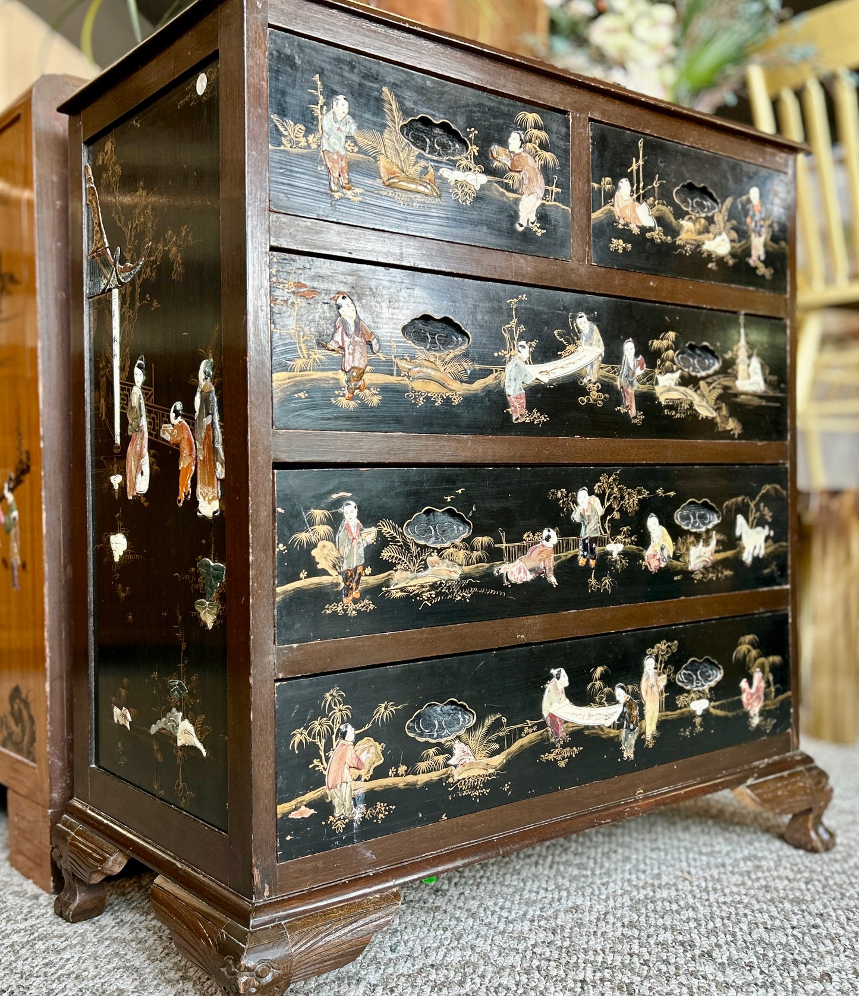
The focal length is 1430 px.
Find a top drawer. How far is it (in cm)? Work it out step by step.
Pixel: (412, 153)
Endpoints: (269, 106), (568, 204)
Size in pixels = √((568 − 269)² + (204 − 106)²) = 315 px
Actual size ≈ 30.5 cm
Depth = focal length × actual size / size in pixels = 1430 × 30.5 / 315 = 138.5 cm
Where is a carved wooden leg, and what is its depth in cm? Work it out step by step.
Pixel: (82, 869)
Endpoints: (82, 823), (82, 919)
Size in pixels = 919 − 823 = 96 px
Actual size ≈ 10.2 cm
Depth = focal length × actual size / size in pixels = 1430 × 10.2 / 96 = 151.9 cm
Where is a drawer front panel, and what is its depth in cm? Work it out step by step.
Pixel: (515, 724)
Endpoints: (280, 776), (786, 664)
Size in pixels = √((786 − 280)² + (776 − 664)²) = 518 px
Actual size ≈ 52.8 cm
Depth = focal length × actual size / size in pixels = 1430 × 52.8 / 518 = 145.8 cm
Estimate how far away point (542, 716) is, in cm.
148.8
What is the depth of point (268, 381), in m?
1.304
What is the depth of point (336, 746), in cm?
134.4
